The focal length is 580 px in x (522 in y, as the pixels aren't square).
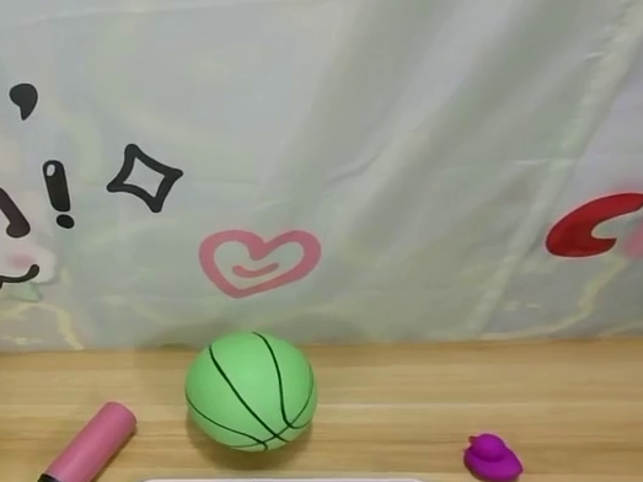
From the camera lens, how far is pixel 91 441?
0.54 meters

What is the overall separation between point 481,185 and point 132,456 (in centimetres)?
45.2

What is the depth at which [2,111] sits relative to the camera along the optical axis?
1.495 ft

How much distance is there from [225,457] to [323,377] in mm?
162

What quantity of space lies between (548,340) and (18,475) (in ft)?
2.05

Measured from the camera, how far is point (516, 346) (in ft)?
2.47

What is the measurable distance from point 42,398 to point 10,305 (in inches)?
5.27

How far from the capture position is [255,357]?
548 millimetres

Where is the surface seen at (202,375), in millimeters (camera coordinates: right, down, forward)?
(-111, 144, 549)

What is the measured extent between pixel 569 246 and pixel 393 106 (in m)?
0.26

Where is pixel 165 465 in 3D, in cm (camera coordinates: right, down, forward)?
(-15.7, 26.3, 56.9)

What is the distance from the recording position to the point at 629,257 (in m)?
0.67

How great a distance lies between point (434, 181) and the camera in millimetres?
575

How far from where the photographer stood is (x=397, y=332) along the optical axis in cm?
72.5

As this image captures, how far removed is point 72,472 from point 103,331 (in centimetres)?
21.5

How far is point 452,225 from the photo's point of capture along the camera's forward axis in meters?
0.62

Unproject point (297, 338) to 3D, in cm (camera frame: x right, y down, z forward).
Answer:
(-2.6, 12.8, 70.4)

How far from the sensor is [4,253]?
1.829 feet
